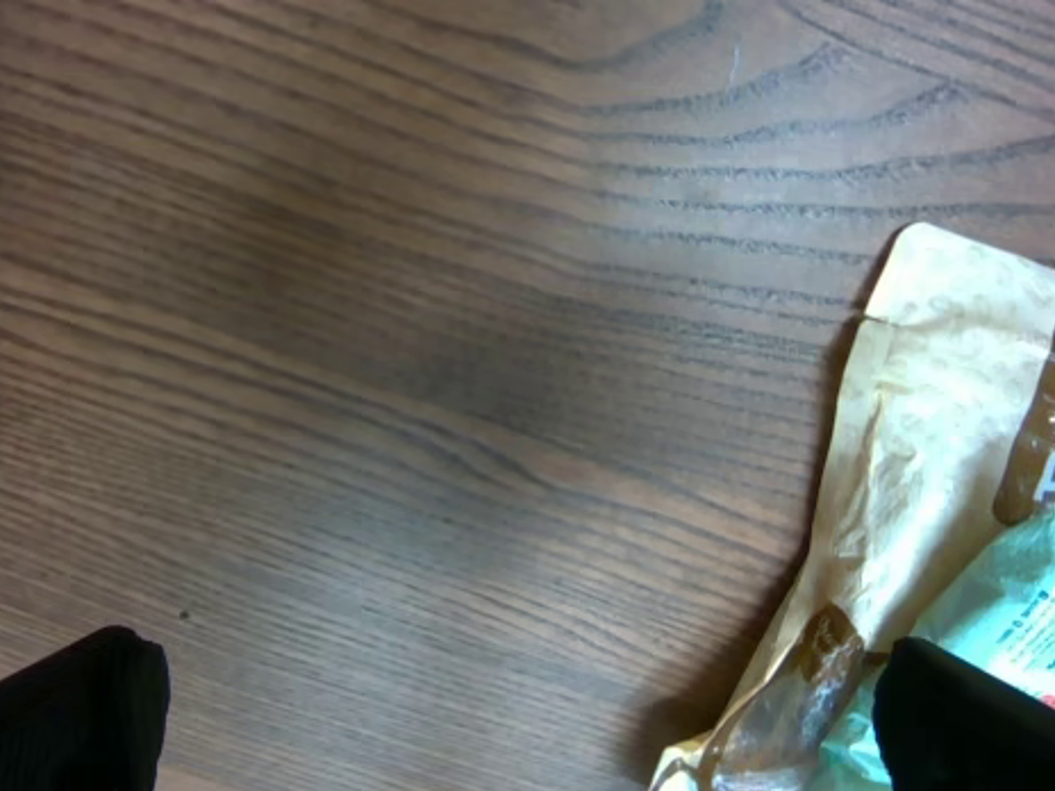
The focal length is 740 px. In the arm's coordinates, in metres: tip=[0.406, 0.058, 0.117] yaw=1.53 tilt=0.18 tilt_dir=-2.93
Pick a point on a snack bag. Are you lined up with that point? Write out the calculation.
Snack bag: pixel (1031, 394)
Where the gripper would land: (526, 410)
Offset right in the image ≈ 0.130 m
Offset up in the image ≈ 0.011 m
Image right, in the arm's axes = (cos(yaw), sin(yaw)) = (cos(1.53), sin(1.53)) = (0.041, 0.999)
Image up, in the arm's axes = (-sin(yaw), cos(yaw)) = (-0.999, 0.041)
Move = offset right × image right + offset up × image up = 0.130 × (0.041, 0.999) + 0.011 × (-0.999, 0.041) = (-0.006, 0.130) m
Target = tip + move = (0.406, 0.058) + (-0.006, 0.130) = (0.400, 0.188) m
Length of the move = √((-0.006)² + 0.130²) = 0.130 m
Lined up (within 0.02 m)? 0.130 ≥ 0.02, so no
